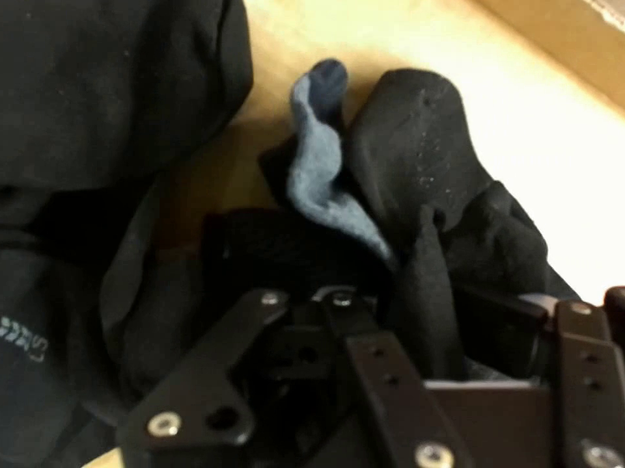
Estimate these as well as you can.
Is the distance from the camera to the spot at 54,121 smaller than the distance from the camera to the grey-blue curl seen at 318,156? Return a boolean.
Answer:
false
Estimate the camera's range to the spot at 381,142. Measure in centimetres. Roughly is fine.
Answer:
Seen from the camera, the spot at 381,142 lies at a depth of 16 cm.
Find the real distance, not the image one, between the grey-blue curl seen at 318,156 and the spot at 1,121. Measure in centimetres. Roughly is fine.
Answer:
The estimated distance from the spot at 1,121 to the grey-blue curl seen at 318,156 is 11 cm.
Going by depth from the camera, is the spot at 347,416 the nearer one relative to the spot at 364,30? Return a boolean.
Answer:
true
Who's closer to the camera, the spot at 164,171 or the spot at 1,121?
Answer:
Checking the spot at 164,171 against the spot at 1,121, the one with less depth is the spot at 1,121.
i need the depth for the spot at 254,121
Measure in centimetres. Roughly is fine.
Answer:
The spot at 254,121 is at a depth of 20 cm.
